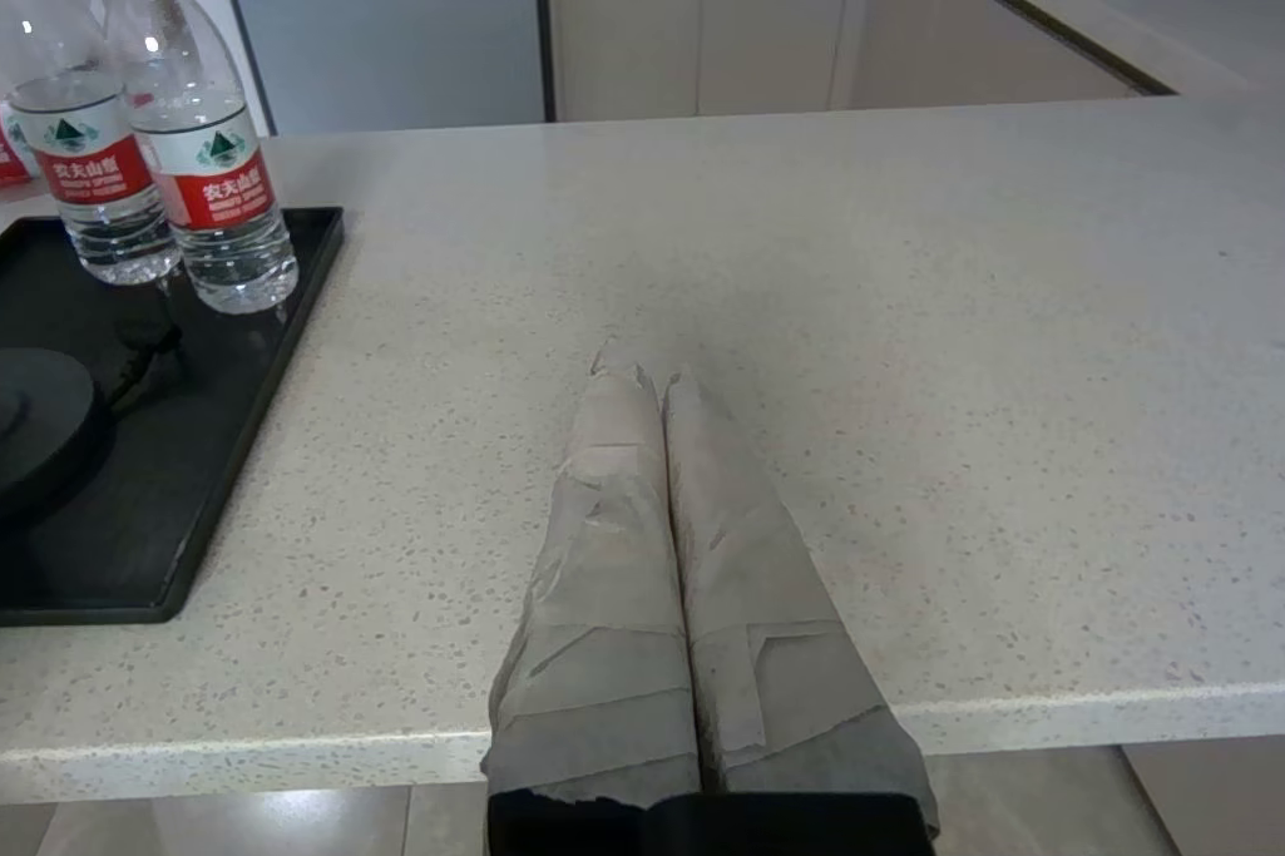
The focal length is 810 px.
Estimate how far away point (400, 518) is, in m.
0.366
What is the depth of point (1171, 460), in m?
0.364
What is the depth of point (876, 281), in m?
0.482
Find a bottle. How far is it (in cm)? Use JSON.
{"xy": [164, 41], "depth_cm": 40.5}
